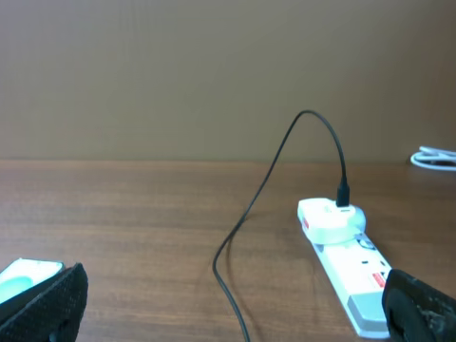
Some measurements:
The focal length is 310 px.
- how far is the phone at pixel (26, 272) off the gripper centerline, left or right in centimetres?
- Left: 24.4 centimetres.
- After going 30 centimetres forward, am I still short of the phone at pixel (26, 272)? True or false?
- False.
